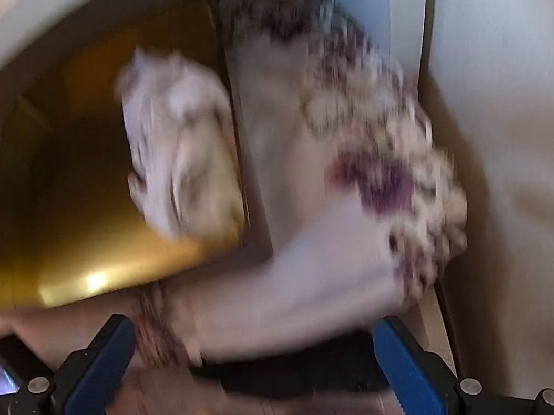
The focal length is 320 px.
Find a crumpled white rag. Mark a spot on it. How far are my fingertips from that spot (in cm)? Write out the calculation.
Where the fingertips would meet: pixel (258, 310), depth: about 12.9 cm
Crumpled white rag: pixel (177, 154), depth: about 17.6 cm
Forward = object depth - fingertip depth = 17.6 - 12.9 = 4.7 cm
Right of the fingertips: about -4.5 cm
Down from the fingertips: about -7.5 cm
Distance = sqrt(forward^2 + right^2 + down^2) = sqrt(4.7^2 + (-4.5)^2 + (-7.5)^2) = 9.9 cm
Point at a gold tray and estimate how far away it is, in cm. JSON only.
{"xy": [72, 185], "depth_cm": 31.5}
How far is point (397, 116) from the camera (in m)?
0.21
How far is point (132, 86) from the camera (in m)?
0.20
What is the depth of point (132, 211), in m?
0.27
